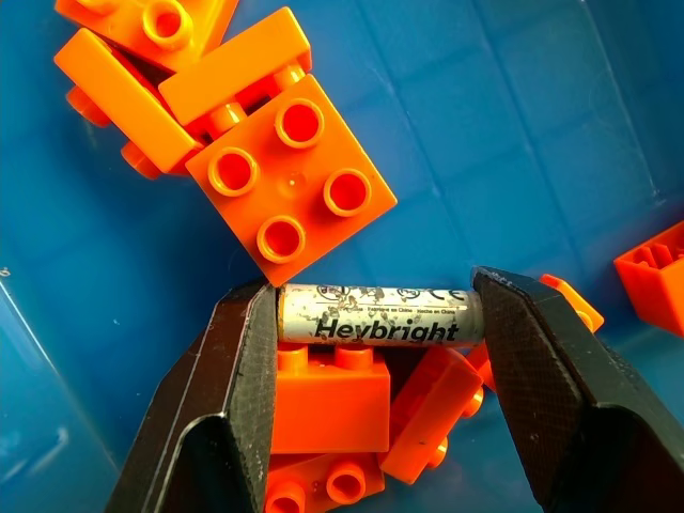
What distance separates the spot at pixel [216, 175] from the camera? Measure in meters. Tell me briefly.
Seen from the camera, the spot at pixel [216, 175] lies at a depth of 0.084 m.

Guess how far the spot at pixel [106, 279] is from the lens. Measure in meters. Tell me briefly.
In this image, the depth of the spot at pixel [106, 279] is roughly 0.104 m.

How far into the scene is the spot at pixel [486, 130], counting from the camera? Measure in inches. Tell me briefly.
The z-distance from the camera to the spot at pixel [486, 130] is 4.2 in.

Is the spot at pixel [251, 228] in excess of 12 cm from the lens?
no

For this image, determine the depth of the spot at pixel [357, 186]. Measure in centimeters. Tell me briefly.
In camera coordinates, the spot at pixel [357, 186] has a depth of 8.6 cm.

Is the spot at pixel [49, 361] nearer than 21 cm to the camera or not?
yes

